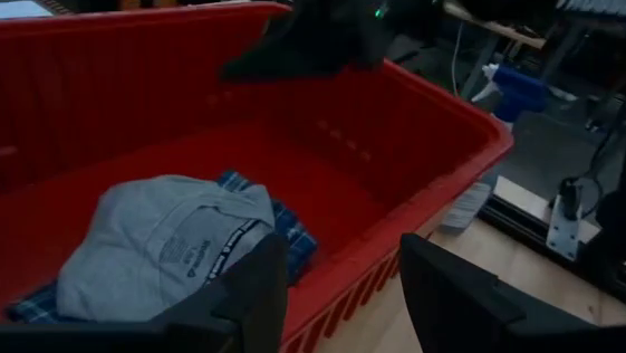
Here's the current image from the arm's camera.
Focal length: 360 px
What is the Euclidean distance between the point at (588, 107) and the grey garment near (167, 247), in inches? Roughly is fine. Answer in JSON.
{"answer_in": 142}
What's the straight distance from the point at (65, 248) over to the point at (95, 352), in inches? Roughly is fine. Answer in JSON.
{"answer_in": 19}
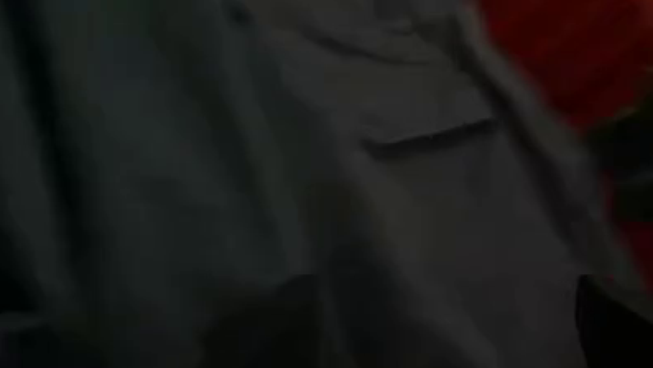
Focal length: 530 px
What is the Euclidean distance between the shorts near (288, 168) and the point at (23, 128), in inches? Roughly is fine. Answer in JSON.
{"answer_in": 3}
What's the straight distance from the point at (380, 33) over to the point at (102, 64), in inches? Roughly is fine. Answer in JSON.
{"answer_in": 6}
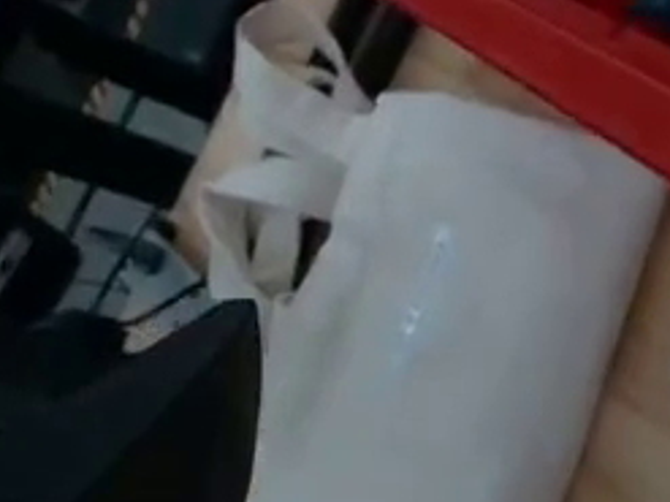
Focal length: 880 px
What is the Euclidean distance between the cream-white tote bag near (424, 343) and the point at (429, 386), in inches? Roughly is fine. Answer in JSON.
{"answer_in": 1}
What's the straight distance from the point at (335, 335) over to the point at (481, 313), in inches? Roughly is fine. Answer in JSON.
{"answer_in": 4}
